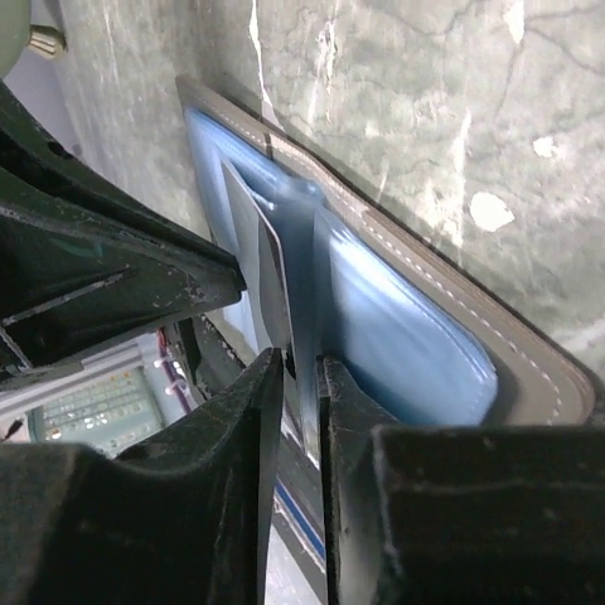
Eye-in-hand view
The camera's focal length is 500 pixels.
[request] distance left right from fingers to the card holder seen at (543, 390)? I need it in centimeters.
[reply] Just about 4.0 centimeters to the right.
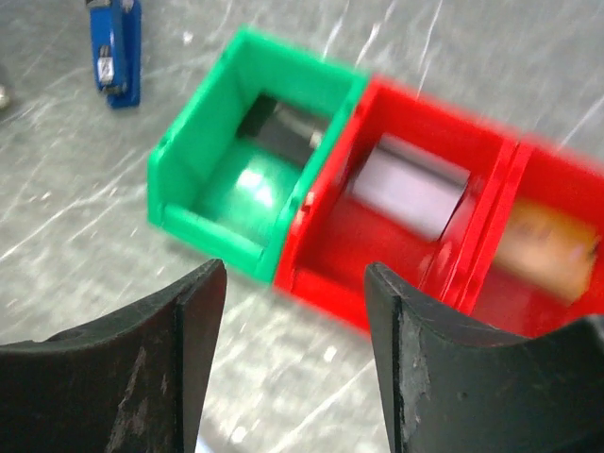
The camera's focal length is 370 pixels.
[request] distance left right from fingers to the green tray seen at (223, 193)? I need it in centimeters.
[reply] Just about 7.8 centimeters to the left.
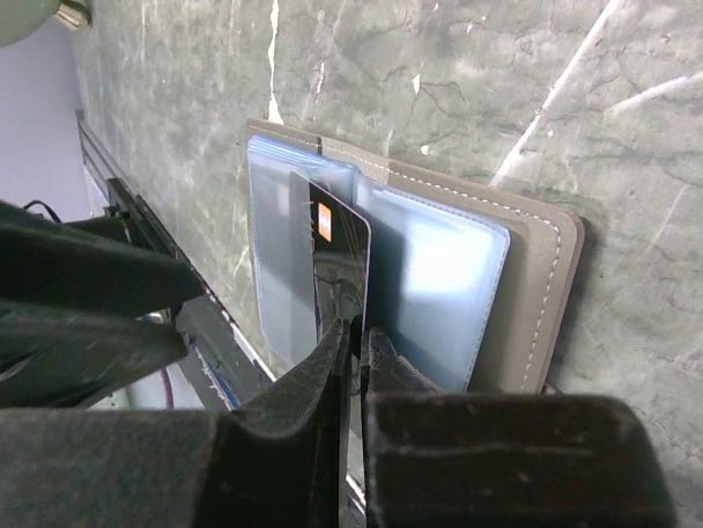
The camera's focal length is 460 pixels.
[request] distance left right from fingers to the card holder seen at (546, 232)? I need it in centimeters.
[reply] Just about 4.0 centimeters to the right.
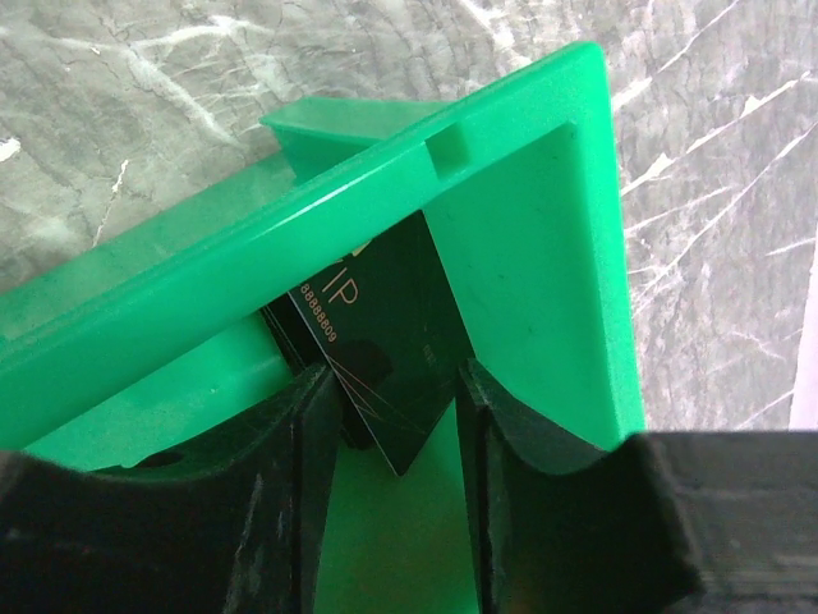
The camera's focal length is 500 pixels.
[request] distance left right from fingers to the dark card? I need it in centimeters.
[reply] Just about 0.9 centimeters to the left.
